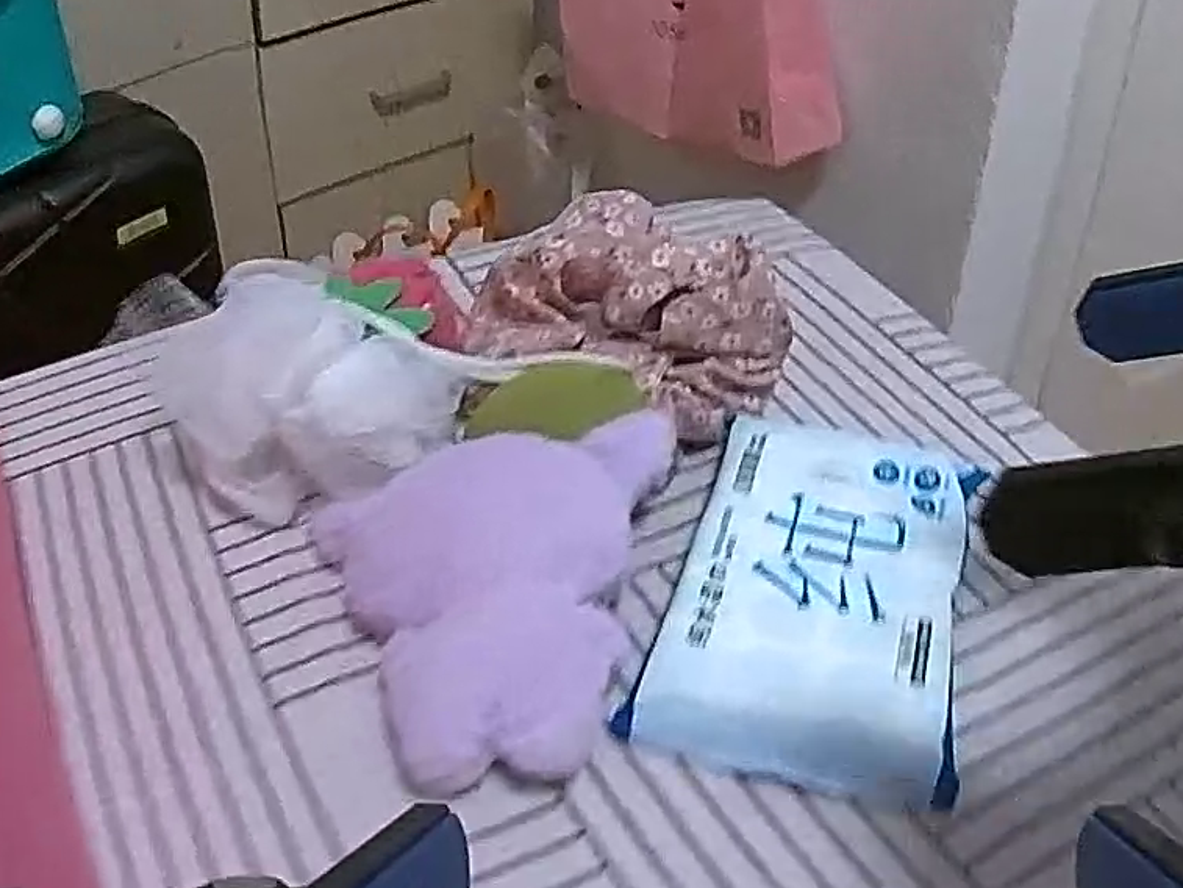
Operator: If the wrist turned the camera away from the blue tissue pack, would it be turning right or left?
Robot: Left
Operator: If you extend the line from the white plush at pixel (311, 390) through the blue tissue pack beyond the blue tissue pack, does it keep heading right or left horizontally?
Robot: Right
